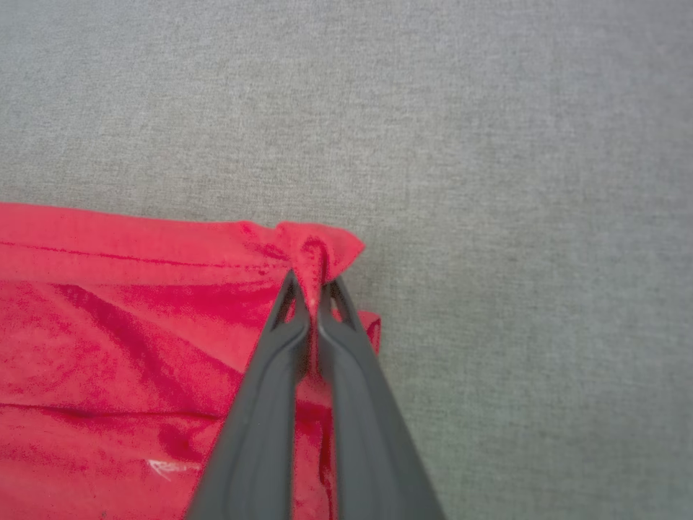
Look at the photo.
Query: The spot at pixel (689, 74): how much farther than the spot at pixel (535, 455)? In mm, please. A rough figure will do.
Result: 30
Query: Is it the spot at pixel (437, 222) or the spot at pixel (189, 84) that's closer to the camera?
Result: spot at pixel (437, 222)
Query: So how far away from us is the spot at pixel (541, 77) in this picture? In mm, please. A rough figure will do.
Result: 178
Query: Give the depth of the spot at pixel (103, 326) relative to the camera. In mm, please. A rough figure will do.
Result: 168
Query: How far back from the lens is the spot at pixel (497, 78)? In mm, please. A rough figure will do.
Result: 180
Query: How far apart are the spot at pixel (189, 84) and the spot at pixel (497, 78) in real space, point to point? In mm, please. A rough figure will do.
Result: 171
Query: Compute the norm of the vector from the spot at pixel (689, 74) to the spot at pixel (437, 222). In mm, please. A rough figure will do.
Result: 143
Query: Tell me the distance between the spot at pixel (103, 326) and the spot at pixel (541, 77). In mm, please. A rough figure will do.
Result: 254
